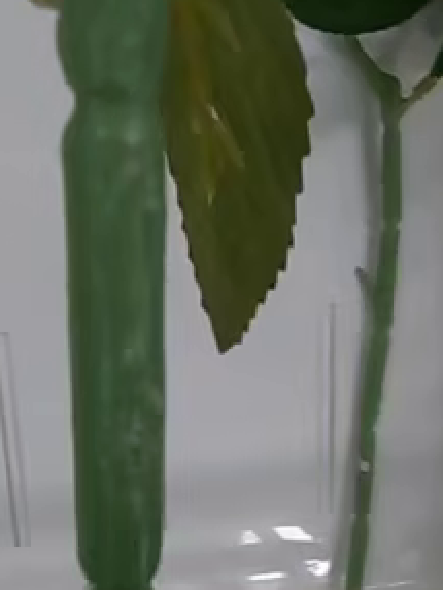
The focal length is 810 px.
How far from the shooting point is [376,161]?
270 mm

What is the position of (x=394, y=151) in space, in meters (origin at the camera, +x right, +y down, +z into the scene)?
(0.052, -0.043, 0.268)

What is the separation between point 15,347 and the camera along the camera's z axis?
9.86 inches

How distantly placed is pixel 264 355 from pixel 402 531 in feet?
0.285

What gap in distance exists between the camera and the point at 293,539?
0.284 m

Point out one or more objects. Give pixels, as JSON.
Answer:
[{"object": "green rose stem", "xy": [118, 271]}]

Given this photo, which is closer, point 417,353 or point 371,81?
point 371,81

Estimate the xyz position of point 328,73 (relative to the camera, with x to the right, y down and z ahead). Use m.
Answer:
(0.031, -0.066, 0.264)

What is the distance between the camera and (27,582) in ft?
0.857

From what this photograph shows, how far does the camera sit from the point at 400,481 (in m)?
0.292

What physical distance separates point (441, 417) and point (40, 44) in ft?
0.594

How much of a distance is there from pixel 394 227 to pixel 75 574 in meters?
0.156

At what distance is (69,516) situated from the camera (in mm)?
262

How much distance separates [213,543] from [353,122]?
145 mm

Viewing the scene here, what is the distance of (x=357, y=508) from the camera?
0.286 metres

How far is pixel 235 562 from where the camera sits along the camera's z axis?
279 mm
